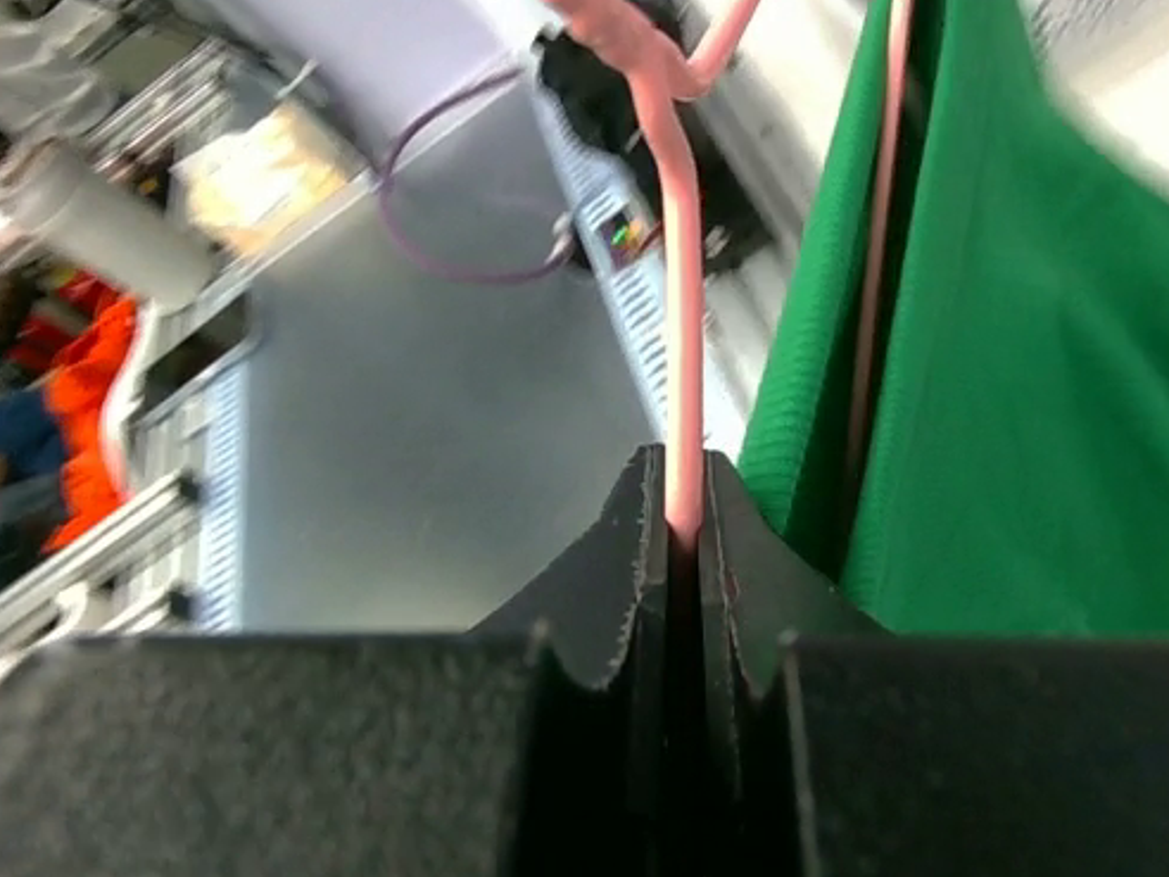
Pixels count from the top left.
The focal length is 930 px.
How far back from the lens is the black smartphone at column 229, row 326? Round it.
0.86m
